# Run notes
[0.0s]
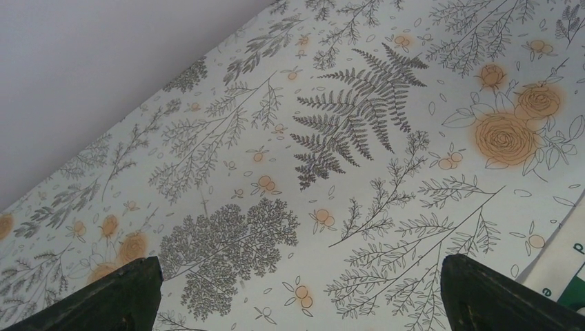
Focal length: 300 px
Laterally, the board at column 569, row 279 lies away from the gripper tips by seventeen centimetres to the right.
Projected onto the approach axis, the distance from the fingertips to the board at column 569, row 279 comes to seven centimetres.
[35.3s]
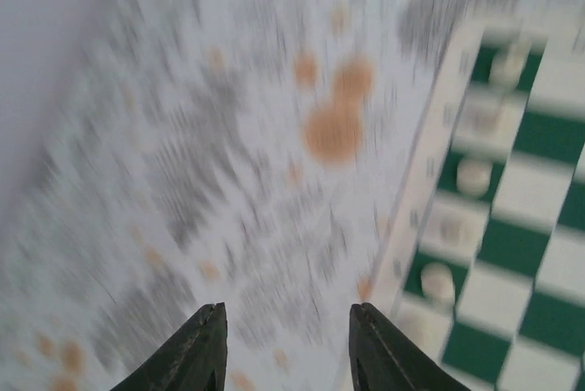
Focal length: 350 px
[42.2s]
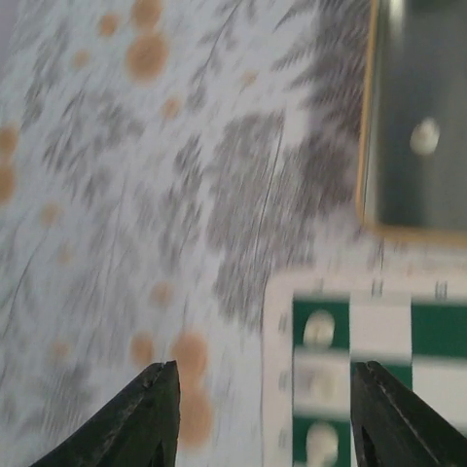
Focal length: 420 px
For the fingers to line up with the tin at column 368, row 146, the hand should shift seven centimetres to the right.
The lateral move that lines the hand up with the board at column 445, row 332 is eleven centimetres to the right.
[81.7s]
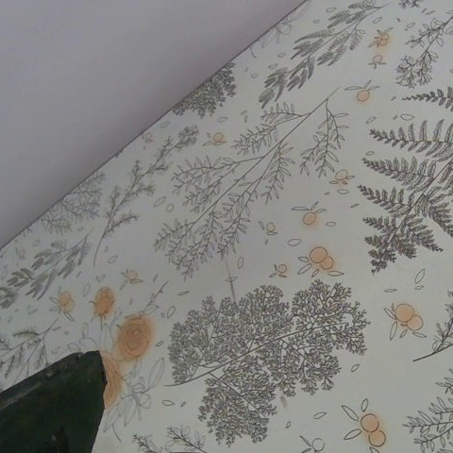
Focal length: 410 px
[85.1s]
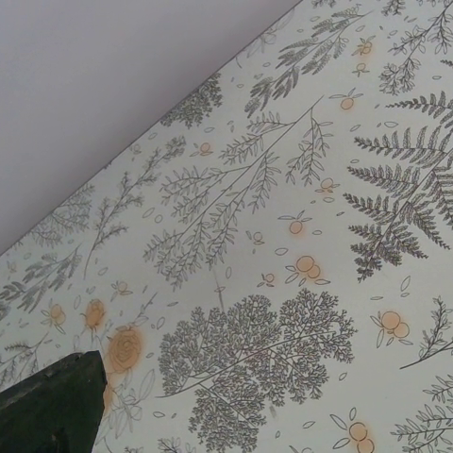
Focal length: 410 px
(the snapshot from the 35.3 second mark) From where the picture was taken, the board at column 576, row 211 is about twenty-two centimetres away.
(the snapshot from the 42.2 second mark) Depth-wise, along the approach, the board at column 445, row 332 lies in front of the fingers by thirteen centimetres.
